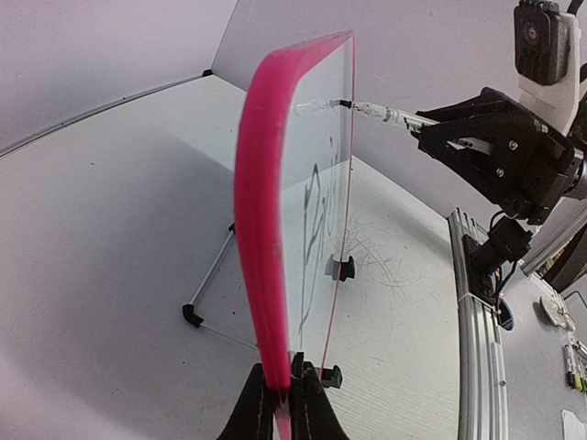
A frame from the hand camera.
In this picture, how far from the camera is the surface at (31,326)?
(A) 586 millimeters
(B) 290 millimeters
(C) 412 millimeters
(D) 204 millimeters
(D) 204 millimeters
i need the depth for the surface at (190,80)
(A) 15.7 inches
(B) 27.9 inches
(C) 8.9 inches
(B) 27.9 inches
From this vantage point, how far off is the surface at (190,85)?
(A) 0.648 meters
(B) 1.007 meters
(A) 0.648 meters
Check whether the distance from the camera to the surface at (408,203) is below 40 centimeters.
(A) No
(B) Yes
(A) No
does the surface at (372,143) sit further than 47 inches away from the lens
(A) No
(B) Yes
(A) No
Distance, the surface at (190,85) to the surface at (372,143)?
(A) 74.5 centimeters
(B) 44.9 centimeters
(B) 44.9 centimeters
